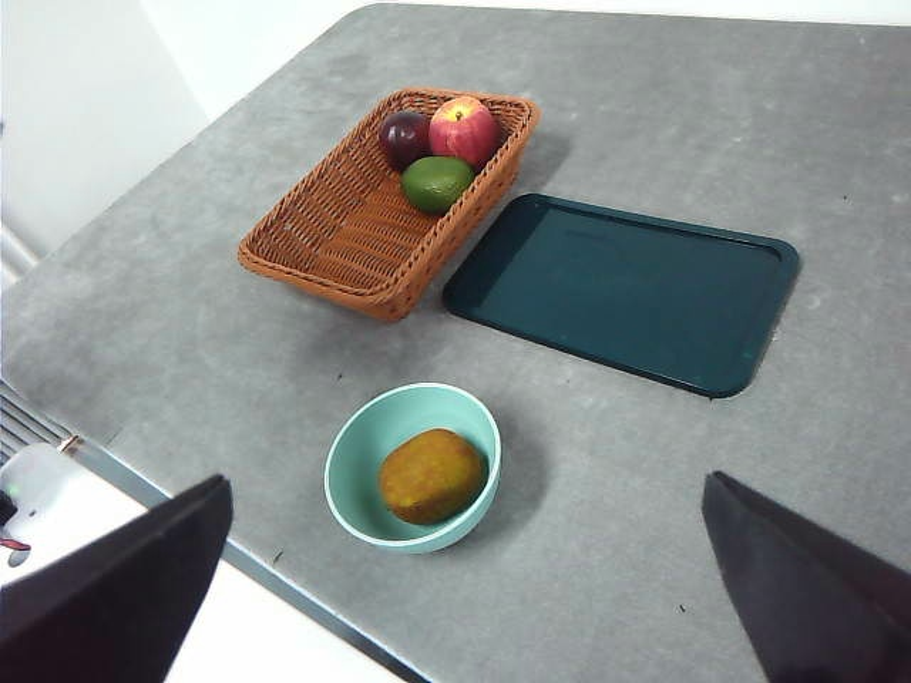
The fingertips would come level with the black tray at pixel [624, 292] after a forward move of 41.0 cm.
Lining my fingers up with the black tray at pixel [624, 292] takes a sideways move of 13.1 cm right.
The off-center distance of the bowl at pixel [350, 491] from the gripper centerline is 8.0 cm left.
